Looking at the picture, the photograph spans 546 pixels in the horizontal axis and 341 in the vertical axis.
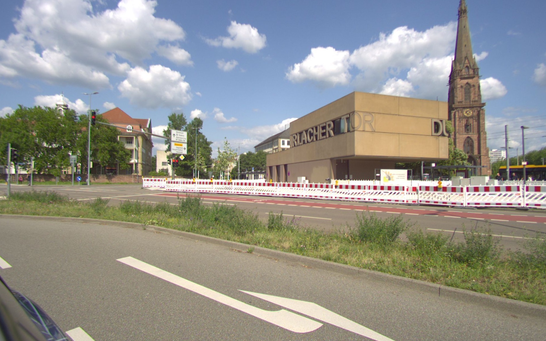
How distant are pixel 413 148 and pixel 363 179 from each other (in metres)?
4.72

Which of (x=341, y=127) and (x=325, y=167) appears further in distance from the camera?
(x=325, y=167)

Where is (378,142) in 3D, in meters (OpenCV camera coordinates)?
(8.02, -2.04, 22.18)

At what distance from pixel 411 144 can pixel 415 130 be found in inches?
47.5

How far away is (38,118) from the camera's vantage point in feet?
228

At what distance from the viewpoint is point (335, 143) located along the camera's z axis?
23953 millimetres

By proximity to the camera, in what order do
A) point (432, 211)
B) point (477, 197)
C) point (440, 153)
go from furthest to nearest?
point (440, 153), point (477, 197), point (432, 211)

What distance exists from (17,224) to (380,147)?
21.1 m

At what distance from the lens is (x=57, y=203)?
1320 cm

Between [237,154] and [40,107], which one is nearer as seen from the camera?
[237,154]

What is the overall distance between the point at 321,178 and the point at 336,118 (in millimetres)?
5450

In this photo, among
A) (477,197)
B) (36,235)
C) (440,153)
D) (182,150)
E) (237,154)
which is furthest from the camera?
(237,154)

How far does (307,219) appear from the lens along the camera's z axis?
10.4m

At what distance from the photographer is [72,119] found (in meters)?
75.3

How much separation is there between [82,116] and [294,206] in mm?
84560

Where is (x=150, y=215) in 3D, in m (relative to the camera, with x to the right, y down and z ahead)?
(-3.73, 1.34, 8.80)

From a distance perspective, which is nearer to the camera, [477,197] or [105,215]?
[105,215]

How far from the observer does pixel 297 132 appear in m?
31.6

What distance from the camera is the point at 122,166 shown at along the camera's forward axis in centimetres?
7839

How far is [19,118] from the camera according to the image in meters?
67.5

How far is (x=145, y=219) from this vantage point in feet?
26.6

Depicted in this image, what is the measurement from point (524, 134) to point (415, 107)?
7058 mm

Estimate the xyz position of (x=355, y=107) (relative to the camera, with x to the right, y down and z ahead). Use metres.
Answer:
(6.15, -4.54, 21.67)
